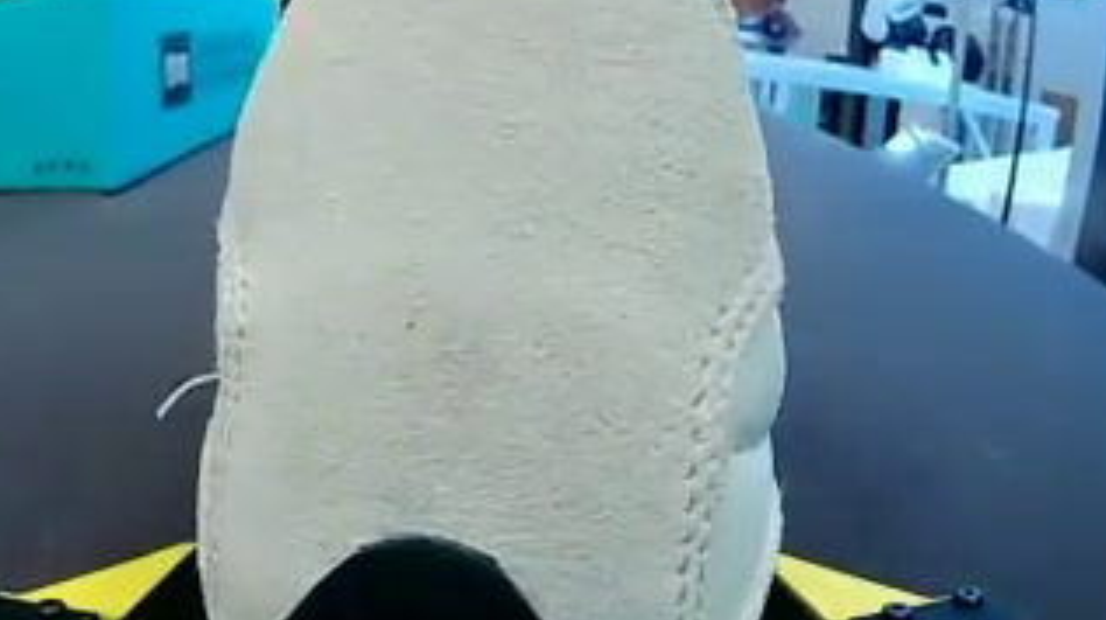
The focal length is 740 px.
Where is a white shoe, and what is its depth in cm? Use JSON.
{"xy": [498, 288], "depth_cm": 6.3}
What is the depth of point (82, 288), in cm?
29.1
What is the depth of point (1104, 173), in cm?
136.4
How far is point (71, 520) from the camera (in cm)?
15.5
